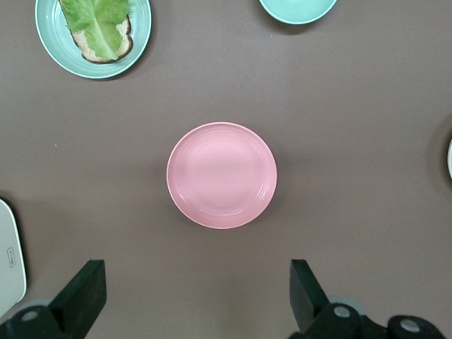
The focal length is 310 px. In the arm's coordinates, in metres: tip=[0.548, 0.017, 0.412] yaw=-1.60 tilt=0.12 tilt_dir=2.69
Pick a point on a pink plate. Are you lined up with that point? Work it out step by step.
Pink plate: at (221, 171)
Going straight down, the gripper lands at: (223, 137)
Gap right in the picture ≈ -0.005 m
Gap up in the picture ≈ -0.063 m
Picture right, in the arm's axes = (cos(yaw), sin(yaw)) = (cos(-1.60), sin(-1.60)) = (-0.029, -1.000)
Picture up, in the arm's axes = (-sin(yaw), cos(yaw)) = (1.000, -0.029)
Move = gap right · picture right + gap up · picture up = -0.005 · (-0.029, -1.000) + (-0.063) · (1.000, -0.029) = (-0.063, 0.007) m
New position = tip + move = (0.548, 0.017) + (-0.063, 0.007) = (0.485, 0.024) m
Distance to move = √((-0.063)² + 0.007²) = 0.063 m
Lined up (within 0.02 m)? 0.063 ≥ 0.02, so no
